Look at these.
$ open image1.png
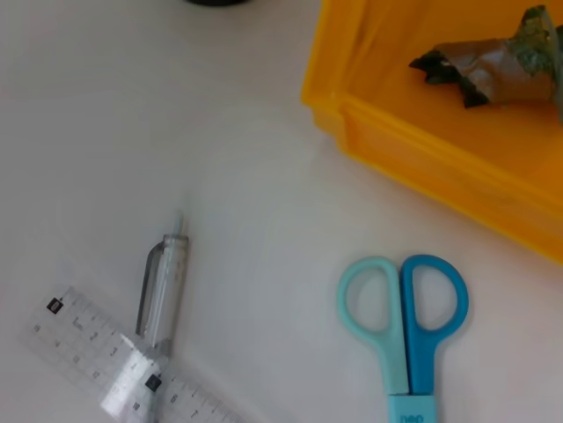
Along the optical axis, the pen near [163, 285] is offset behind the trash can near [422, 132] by 47mm.
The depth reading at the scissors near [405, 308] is 218mm.
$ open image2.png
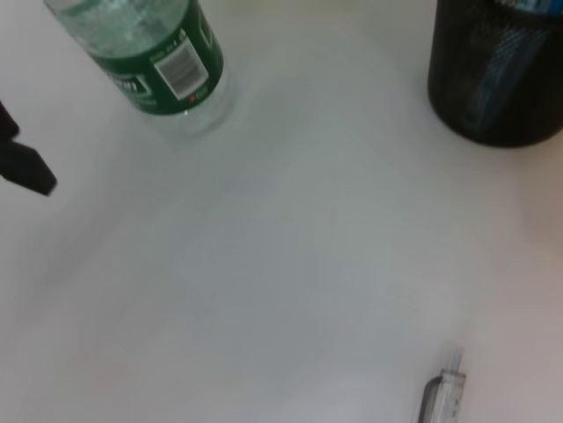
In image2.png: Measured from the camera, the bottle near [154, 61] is 242mm away.
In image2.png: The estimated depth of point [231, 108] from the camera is 322mm.
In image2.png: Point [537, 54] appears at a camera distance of 207mm.
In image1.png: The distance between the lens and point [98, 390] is 216mm.
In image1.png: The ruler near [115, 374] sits 217mm from the camera.
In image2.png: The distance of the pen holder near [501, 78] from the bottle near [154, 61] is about 152mm.
